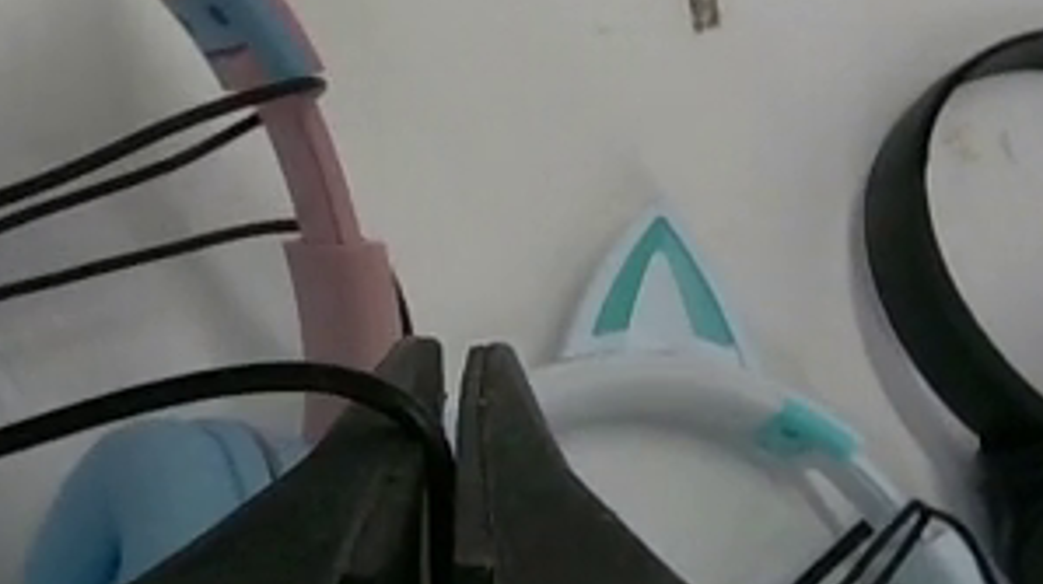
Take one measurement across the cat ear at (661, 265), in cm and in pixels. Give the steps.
Real size ≈ 3.6 cm
Edge pixels: (658, 351), (663, 208)
Size in pixels = √((663 - 658)² + (351 - 208)²) = 143 px
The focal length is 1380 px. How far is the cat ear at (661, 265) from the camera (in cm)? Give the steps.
Distance = focal length × real size / size in pixels = 1380 × 3.6 / 143 = 34.7 cm
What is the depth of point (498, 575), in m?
0.079
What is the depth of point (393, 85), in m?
0.345
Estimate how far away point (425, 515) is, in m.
0.095
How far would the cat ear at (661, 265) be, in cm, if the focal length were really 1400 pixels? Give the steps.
Distance = focal length × real size / size in pixels = 1400 × 3.6 / 143 = 35.2 cm
